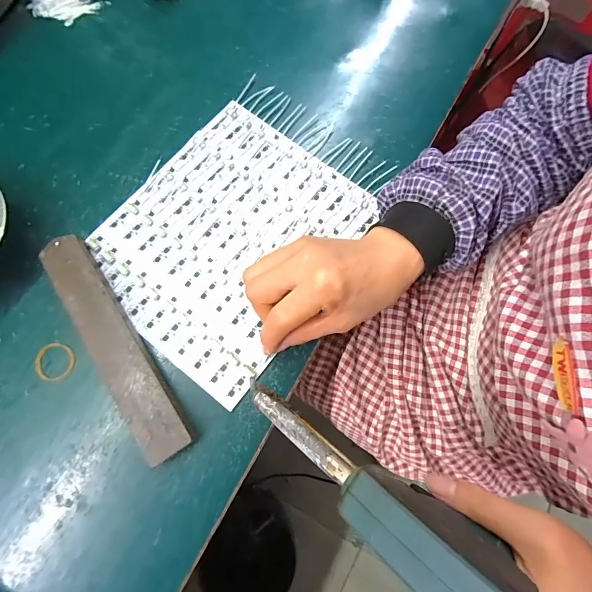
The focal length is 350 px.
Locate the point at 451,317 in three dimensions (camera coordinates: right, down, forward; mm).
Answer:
(154, 21, 343)

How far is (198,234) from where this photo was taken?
313 millimetres

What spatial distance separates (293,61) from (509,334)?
34.2 centimetres

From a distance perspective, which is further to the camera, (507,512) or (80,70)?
(80,70)

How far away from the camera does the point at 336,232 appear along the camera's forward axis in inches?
12.57

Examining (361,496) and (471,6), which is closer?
(361,496)

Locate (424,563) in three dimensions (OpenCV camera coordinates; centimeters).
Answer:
(5.5, 11.4, 14.8)

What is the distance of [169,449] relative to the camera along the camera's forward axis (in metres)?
0.25

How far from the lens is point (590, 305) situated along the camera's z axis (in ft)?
0.61

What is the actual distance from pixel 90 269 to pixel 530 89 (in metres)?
0.40

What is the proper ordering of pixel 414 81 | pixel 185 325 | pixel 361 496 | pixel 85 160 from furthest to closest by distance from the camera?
pixel 414 81 > pixel 85 160 > pixel 185 325 > pixel 361 496

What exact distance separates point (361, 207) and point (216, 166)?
0.14m

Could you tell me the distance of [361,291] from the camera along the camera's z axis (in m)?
0.23

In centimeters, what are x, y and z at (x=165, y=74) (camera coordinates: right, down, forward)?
(-13.4, -22.8, 35.6)

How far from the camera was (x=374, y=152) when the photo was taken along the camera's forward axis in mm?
343

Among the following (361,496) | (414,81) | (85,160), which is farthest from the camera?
(414,81)

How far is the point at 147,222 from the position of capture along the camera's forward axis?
315 mm

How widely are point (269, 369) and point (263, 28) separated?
372 mm

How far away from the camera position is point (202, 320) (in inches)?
11.55

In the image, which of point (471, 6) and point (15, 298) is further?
point (471, 6)

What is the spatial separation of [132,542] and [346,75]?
0.46 m

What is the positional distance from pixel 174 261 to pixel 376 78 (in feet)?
0.93

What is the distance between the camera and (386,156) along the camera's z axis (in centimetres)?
34.3
